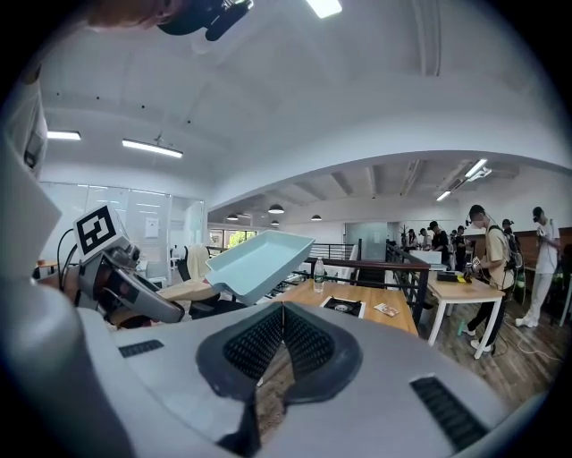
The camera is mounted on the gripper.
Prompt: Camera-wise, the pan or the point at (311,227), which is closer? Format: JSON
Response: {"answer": "pan"}

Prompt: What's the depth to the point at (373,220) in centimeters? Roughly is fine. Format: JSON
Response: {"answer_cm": 550}

